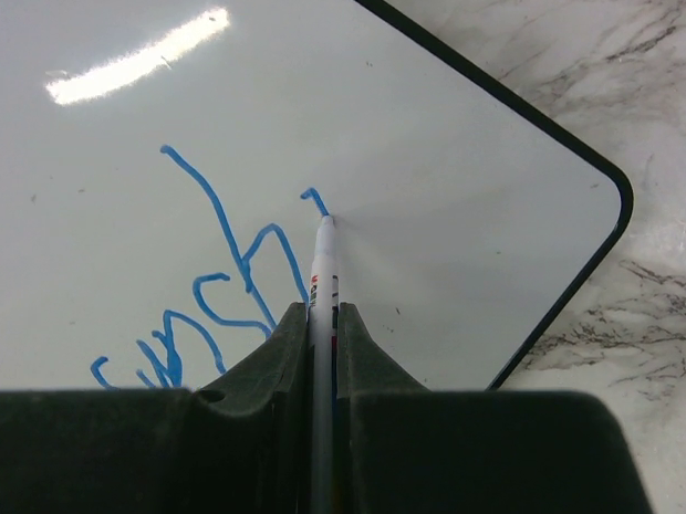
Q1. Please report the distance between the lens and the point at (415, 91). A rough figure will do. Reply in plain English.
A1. From where the picture was taken, the point at (415, 91) is about 7 inches away.

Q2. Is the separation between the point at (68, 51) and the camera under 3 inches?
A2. no

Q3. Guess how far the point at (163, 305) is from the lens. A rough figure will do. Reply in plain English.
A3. In camera coordinates, the point at (163, 305) has a depth of 8 inches.

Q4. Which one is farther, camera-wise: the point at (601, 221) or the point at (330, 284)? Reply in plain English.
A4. When the point at (601, 221) and the point at (330, 284) are compared by camera distance, the farther is the point at (601, 221).

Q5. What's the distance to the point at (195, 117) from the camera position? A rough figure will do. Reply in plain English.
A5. From where the picture was taken, the point at (195, 117) is about 6 inches away.

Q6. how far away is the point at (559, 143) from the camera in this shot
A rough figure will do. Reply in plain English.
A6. The depth of the point at (559, 143) is 7 inches.

